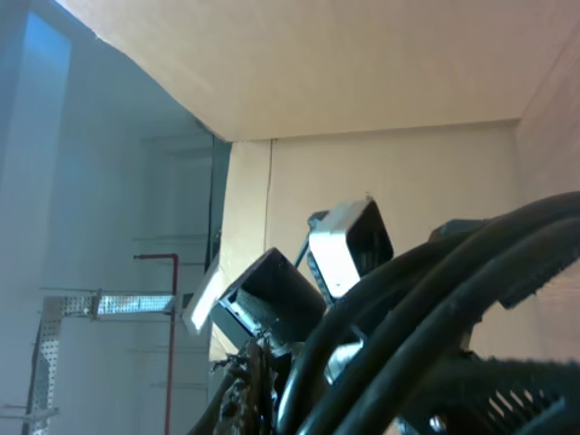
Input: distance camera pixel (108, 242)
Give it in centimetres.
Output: 329
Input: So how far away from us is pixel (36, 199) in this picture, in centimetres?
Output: 276
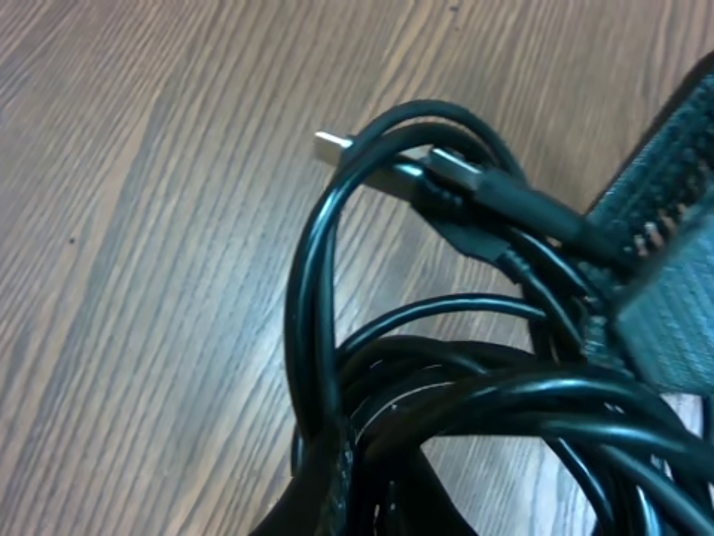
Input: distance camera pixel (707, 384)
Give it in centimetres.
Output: 7
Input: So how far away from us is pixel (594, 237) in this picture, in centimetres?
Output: 11
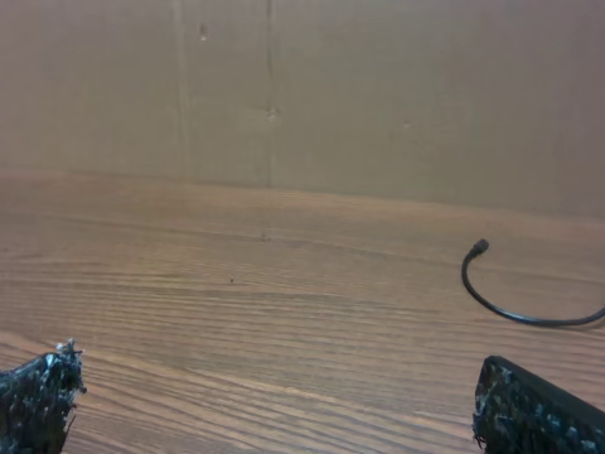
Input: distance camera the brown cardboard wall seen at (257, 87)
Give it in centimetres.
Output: 59
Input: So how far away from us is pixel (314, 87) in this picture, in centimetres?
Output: 58
